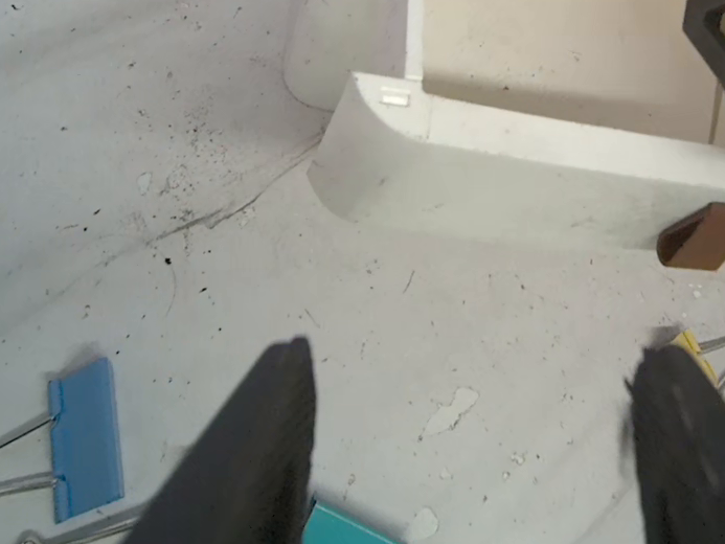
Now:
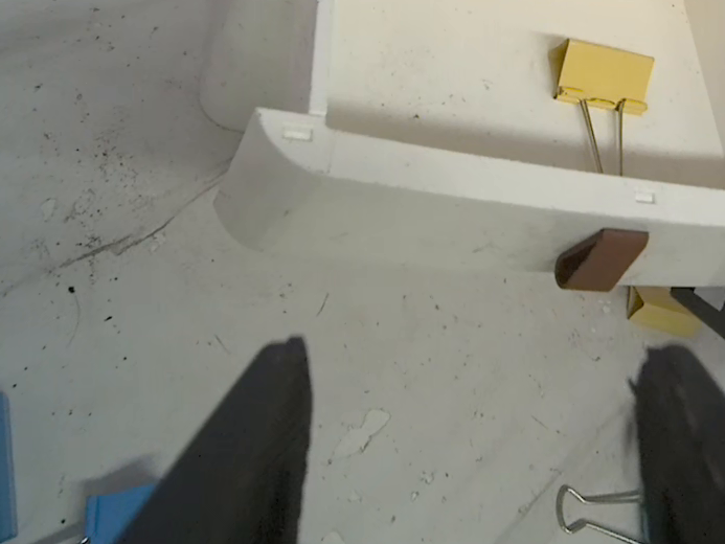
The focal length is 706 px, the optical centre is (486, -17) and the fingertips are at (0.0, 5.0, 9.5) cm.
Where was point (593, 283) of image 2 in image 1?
[699, 261]
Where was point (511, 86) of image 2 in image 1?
[601, 58]
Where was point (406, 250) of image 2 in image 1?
[502, 221]
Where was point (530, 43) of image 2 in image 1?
[621, 14]
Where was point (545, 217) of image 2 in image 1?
[650, 189]
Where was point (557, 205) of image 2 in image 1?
[663, 176]
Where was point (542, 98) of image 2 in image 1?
[635, 71]
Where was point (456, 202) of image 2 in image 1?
[558, 171]
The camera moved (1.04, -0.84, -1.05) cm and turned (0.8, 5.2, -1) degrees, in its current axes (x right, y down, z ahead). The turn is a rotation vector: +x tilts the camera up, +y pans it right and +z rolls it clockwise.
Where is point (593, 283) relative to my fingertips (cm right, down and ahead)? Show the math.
Same point in image 1: (699, 261)
Lens distortion: small
Without the rotation = (699, 261) rotated by (-0.8, -5.2, 1) degrees = (627, 269)
Parallax in x = 627 − 593 = 34 px
Pixels from centre = 627 − 486 = 141 px
Depth = (focal length × move right − pixels from centre × move ahead) / parallax = (706 × 1.04 − 141 × (-1.05)) / 34 = (734.24 − (-148.05)) / 34 = 882.29 / 34 = 25.9 cm
Right of the camera ≈ 3.9 cm
Down from the camera ≈ 10.3 cm
From the fingertips = (right, down, depth) − fingertips = (3.9, 10.3, 25.9) − (0.0, 5.0, 9.5) = (3.9, 5.3, 16.4) cm
Between the fingers? no
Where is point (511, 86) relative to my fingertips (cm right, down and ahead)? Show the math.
Same point in image 1: (601, 58)
Lens distortion: small
Without the rotation = (601, 58) rotated by (-0.8, -5.2, 1) degrees = (535, 69)
Parallax in x = 535 − 511 = 24 px
Pixels from centre = 535 − 486 = 49 px
Depth = (focal length × move right − pixels from centre × move ahead) / parallax = (706 × 1.04 − 49 × (-1.05)) / 24 = (734.24 − (-51.45)) / 24 = 785.69 / 24 = 32.7 cm
Right of the camera ≈ 1.1 cm
Down from the camera ≈ 4.5 cm
From the fingertips = (right, down, depth) − fingertips = (1.1, 4.5, 32.7) − (0.0, 5.0, 9.5) = (1.1, -0.5, 23.2) cm
Between the fingers? no
